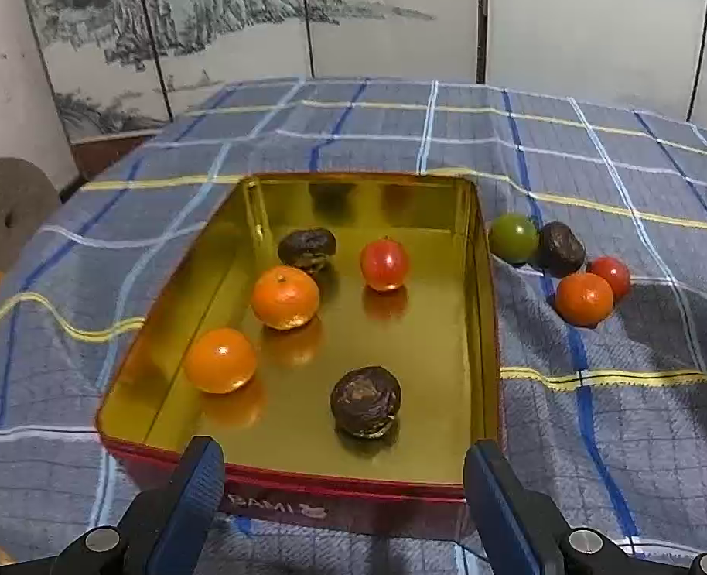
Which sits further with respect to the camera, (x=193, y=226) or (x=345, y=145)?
(x=345, y=145)

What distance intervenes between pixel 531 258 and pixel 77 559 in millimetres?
323

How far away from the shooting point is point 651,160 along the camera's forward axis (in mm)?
475

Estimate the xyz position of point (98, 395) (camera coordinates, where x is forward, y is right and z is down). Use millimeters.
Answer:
(237, -145, 59)

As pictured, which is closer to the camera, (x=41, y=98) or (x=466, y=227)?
(x=466, y=227)

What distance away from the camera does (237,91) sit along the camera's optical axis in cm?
69.8

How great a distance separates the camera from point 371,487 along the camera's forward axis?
0.531 ft

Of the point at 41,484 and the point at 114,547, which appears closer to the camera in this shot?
the point at 114,547

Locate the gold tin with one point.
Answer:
(483,293)

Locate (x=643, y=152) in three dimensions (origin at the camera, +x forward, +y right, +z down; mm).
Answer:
(490, 356, -171)

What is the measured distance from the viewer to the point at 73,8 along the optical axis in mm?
1155

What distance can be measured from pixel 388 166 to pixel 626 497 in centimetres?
34.4

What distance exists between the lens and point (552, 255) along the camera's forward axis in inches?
12.24

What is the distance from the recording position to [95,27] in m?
1.202

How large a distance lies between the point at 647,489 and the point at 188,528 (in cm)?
21.9

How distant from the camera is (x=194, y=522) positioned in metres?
0.087

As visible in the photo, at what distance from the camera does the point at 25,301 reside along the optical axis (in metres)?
0.289

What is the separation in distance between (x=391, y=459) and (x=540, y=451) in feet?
0.243
